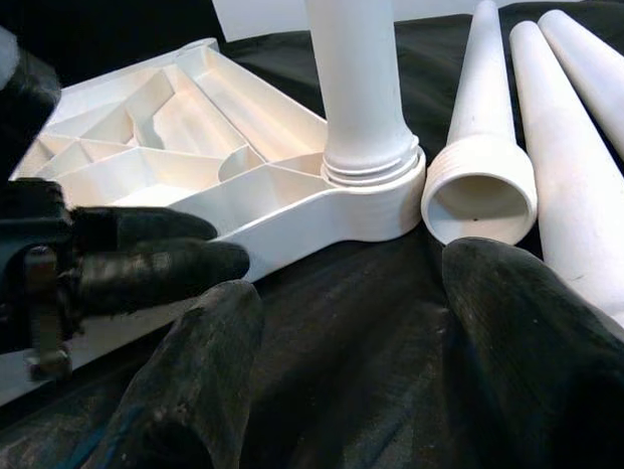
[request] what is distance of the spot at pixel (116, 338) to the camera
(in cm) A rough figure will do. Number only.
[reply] 18
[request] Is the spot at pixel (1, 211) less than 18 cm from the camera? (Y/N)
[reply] Y.
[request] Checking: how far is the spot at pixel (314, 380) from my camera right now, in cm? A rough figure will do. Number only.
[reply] 14
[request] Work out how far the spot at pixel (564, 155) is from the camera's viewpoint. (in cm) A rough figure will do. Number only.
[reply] 17
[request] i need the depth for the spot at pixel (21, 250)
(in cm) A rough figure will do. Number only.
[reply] 13
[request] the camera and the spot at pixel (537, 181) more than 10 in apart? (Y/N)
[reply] N.
